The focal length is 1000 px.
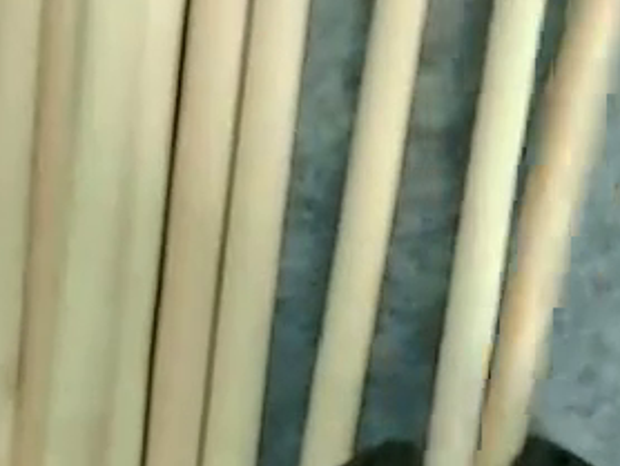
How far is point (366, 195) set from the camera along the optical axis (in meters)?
0.114

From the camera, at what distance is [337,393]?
11.9cm

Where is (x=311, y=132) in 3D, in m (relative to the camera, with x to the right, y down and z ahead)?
(0.000, -0.012, 0.118)

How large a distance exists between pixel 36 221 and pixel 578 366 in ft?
0.209

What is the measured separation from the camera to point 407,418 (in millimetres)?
122

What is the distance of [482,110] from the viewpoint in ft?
0.369

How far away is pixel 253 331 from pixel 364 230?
0.018 meters

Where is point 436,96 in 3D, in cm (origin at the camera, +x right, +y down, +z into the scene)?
(1.4, -1.6, 11.5)

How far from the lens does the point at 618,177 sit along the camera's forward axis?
10.8 centimetres

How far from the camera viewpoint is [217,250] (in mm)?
120

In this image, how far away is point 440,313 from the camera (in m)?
0.120

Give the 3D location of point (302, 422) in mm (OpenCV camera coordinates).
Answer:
(-1, 23, 125)

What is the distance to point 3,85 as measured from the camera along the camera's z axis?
0.387 ft

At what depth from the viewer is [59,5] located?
0.382 ft

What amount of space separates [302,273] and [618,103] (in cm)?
4.2

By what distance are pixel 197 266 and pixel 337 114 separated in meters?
0.024
